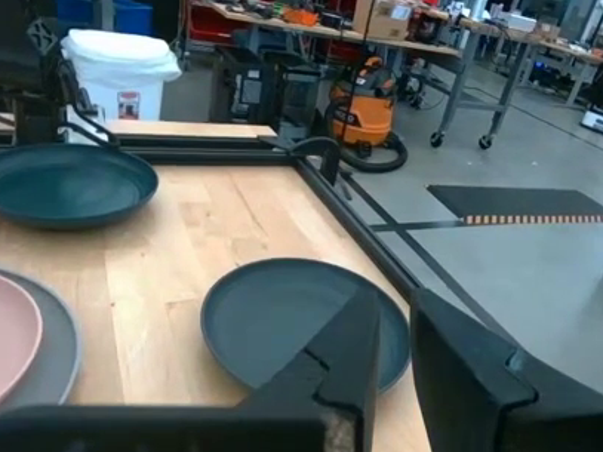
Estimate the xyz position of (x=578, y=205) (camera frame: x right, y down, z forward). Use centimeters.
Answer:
(192.9, -14.4, 316.8)

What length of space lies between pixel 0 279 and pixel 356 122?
9.392 ft

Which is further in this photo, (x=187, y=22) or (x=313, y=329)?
(x=187, y=22)

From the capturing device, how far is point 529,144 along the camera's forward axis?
4200 mm

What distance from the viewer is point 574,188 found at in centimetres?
341.4

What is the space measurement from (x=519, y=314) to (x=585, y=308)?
1.322 feet

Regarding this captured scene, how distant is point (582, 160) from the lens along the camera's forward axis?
161.21 inches

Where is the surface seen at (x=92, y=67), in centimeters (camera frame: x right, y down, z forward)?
(-86.6, -66.2, 207.4)

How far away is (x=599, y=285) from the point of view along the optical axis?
7.536ft

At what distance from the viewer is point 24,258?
1.573ft

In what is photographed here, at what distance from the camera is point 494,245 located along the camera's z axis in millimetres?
2456

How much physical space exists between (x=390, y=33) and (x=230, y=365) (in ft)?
10.425

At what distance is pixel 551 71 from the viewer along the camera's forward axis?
587.5 centimetres

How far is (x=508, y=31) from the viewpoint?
3.283 meters

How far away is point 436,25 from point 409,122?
873 mm

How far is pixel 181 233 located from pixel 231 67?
8.182 feet

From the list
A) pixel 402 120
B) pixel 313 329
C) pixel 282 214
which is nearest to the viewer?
pixel 313 329

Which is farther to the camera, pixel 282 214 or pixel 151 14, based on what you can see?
pixel 151 14

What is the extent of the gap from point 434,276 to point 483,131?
8.676ft

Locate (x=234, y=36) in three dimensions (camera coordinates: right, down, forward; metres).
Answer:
(-0.443, -1.282, 3.280)

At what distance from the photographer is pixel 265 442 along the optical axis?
0.116 feet

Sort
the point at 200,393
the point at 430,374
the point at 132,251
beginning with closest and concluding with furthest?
the point at 430,374, the point at 200,393, the point at 132,251

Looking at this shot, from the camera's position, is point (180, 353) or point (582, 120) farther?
point (582, 120)
